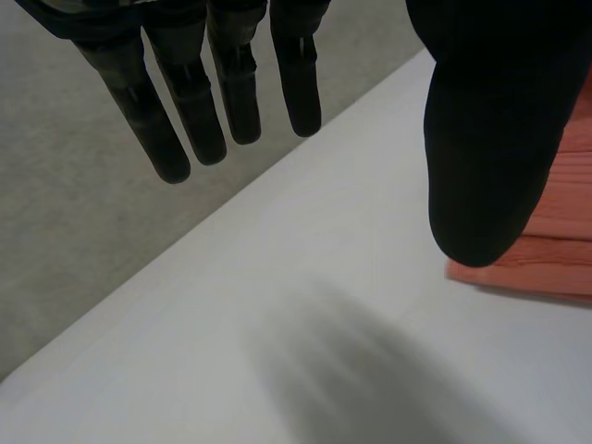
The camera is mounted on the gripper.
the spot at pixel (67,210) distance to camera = 630mm
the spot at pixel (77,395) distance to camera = 429mm
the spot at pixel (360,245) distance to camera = 360mm
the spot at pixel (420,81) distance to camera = 678mm
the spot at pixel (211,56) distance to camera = 678mm
